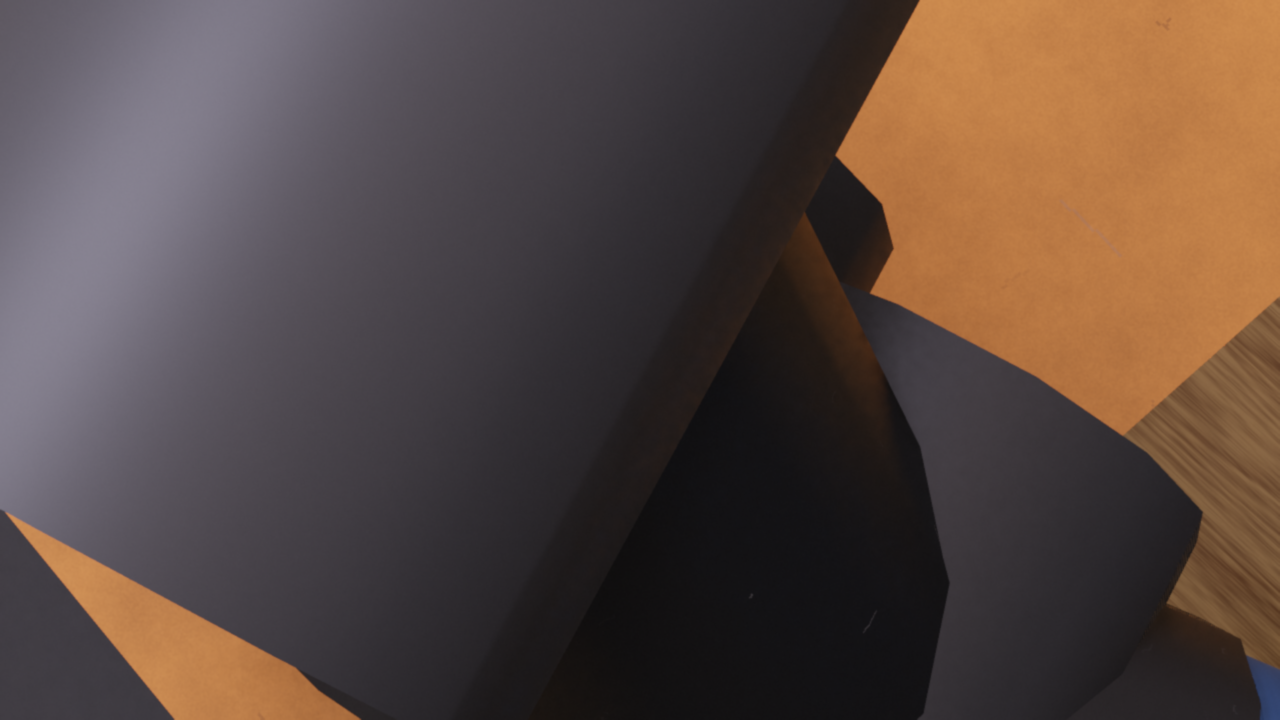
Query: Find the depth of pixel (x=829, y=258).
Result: 38.1 cm
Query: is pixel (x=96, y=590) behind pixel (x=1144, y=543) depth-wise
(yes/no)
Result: yes
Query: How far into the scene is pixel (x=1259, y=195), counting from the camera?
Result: 53.1 cm
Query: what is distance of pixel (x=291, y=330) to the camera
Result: 19.3 cm
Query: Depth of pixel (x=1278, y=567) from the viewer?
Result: 142.2 cm
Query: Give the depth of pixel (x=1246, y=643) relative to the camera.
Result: 141.2 cm
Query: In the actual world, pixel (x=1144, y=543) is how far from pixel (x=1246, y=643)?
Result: 112.2 cm
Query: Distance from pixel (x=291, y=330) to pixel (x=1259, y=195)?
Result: 38.6 cm
